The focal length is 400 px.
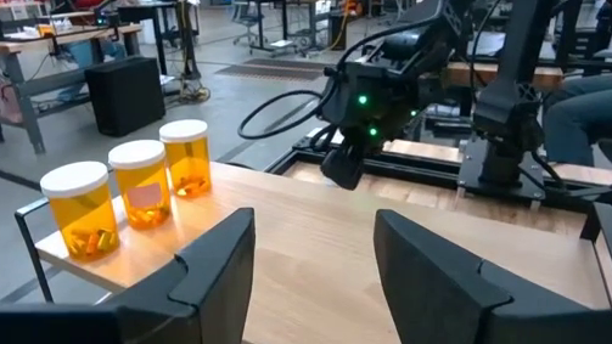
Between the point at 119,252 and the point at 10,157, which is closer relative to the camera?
the point at 119,252

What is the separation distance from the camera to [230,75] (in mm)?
4702

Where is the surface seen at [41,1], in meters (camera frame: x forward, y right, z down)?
(3.193, -2.267, -1.462)

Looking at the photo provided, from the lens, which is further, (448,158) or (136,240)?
(448,158)

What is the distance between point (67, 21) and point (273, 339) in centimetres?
374.5

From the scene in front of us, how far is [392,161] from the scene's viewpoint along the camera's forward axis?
29.86 inches

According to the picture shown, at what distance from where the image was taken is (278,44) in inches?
213.54

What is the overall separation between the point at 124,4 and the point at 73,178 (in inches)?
151.10

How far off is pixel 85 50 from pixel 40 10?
1.545 ft

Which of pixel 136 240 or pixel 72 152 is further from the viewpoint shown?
pixel 72 152

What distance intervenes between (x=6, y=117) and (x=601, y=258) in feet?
11.872

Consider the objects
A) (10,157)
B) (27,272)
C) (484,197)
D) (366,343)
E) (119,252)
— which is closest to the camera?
(366,343)

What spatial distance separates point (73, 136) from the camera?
3.101 m

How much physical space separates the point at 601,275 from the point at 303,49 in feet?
18.001

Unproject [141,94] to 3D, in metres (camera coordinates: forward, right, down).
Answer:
(3.184, -1.368, -0.648)

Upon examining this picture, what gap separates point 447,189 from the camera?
0.678m

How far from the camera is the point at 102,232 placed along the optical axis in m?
0.294

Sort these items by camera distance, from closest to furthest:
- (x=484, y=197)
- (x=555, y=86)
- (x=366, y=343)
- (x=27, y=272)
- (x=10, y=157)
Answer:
1. (x=366, y=343)
2. (x=484, y=197)
3. (x=555, y=86)
4. (x=27, y=272)
5. (x=10, y=157)

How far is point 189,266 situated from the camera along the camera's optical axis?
70 millimetres

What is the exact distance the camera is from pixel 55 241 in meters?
0.314

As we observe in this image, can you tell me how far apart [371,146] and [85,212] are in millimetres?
316

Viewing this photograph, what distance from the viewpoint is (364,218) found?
1.127 feet

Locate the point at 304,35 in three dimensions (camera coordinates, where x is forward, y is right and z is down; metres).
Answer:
(5.567, -0.023, -1.947)
